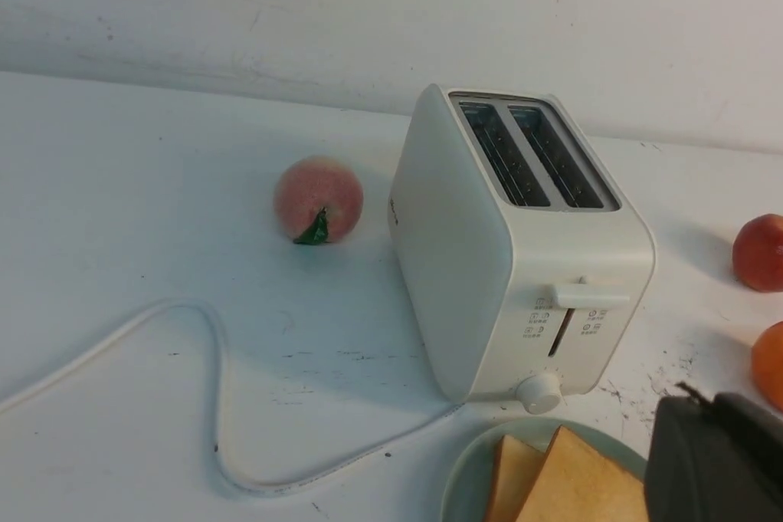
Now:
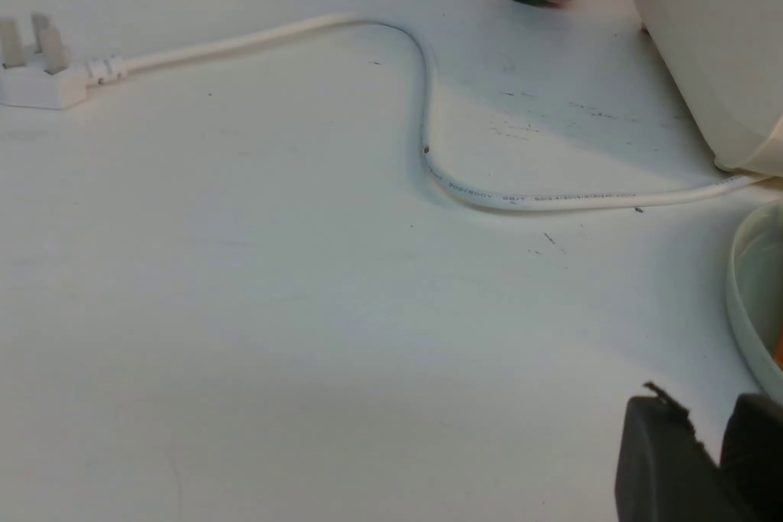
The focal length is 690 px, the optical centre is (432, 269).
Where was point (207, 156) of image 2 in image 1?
[39, 502]
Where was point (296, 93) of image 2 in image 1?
[108, 408]
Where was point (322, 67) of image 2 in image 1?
[130, 370]
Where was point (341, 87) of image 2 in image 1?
[147, 388]
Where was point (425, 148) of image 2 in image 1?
[215, 446]
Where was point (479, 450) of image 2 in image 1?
out of view
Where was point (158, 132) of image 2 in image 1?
out of view
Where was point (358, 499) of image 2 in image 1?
out of view
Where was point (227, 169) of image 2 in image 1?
[56, 511]
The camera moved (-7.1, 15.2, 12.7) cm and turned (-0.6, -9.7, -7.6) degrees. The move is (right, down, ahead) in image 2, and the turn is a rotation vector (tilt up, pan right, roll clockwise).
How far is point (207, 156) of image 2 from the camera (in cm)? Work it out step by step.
Same point in image 1: (39, 502)
Lens distortion: small
Without the rotation = (39, 502) rotated by (0.6, 9.7, 7.6) degrees = (158, 434)
Disparity in y = 434 - 156 = 278 px
Pixels from centre = 434 - 269 = 165 px
Depth = (focal length × move down - pixels from centre × move ahead) / disparity = (690 × 15.2 - 165 × 12.7) / 278 = (10488 - 2095.5) / 278 = 8392.5 / 278 = 30.2 cm
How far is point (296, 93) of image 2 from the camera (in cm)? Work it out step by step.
Same point in image 1: (108, 408)
Lens distortion: small
Without the rotation = (108, 408) rotated by (0.6, 9.7, 7.6) degrees = (228, 358)
Disparity in y = 358 - 93 = 265 px
Pixels from centre = 358 - 269 = 89 px
Depth = (focal length × move down - pixels from centre × move ahead) / disparity = (690 × 15.2 - 89 × 12.7) / 265 = (10488 - 1130.3) / 265 = 9357.7 / 265 = 35.3 cm
